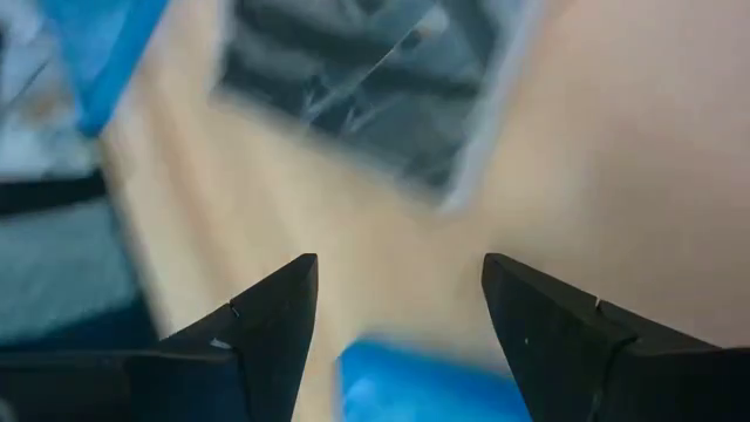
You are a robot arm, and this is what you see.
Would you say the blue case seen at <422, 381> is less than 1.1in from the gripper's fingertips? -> no
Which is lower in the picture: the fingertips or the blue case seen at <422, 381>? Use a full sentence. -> In the picture, the blue case seen at <422, 381> appears lower than the fingertips.
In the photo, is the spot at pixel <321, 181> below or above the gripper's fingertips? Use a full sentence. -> In the photo, the spot at pixel <321, 181> is above the gripper's fingertips.
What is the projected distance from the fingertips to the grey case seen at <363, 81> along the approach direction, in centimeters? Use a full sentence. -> Moving straight along its axis, the tool tip reaches the level of the grey case seen at <363, 81> after 4.3cm.
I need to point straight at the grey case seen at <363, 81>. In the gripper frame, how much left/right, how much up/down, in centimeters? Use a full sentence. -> In the gripper's frame, pointing the fingers straight at the grey case seen at <363, 81> calls for a shift of 1.4cm to the left and 5.2cm up.
